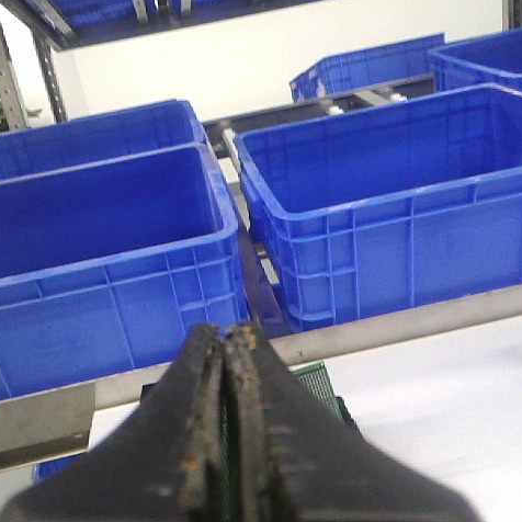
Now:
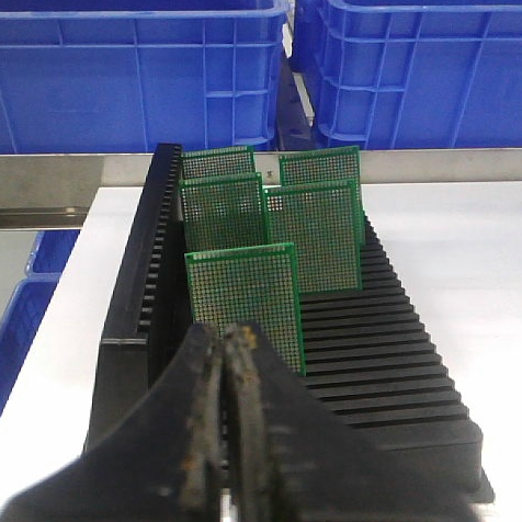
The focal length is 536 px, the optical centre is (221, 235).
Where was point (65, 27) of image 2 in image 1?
[43, 284]
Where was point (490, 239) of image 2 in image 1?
[470, 403]
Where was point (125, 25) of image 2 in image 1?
[96, 271]
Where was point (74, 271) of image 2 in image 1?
out of view
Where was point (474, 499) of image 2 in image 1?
out of view
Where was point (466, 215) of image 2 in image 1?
[443, 376]
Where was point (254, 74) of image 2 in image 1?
[220, 283]
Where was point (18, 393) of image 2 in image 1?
out of view
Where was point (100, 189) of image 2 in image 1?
[95, 412]
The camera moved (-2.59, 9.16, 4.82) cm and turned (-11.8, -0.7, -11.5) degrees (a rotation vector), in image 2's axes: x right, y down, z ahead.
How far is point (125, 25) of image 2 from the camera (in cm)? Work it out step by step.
Same point in image 1: (96, 271)
Lens distortion: small
Corrected for the turn = (96, 271) rotated by (11.8, 0.7, 11.5) degrees = (108, 135)
Disparity in y = 135 - 25 = 110 px
Pixels from centre = 135 - 235 = -100 px
Depth = (focal length × move down - pixels from centre × move ahead) / disparity = (536 × 9.16 - (-100) × 4.82) / 110 = (4909.76 - (-482)) / 110 = 5391.76 / 110 = 49.0 cm
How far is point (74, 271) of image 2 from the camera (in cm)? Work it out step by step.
Same point in image 1: out of view, so can't triangulate
Depth ≈ 45.0 cm
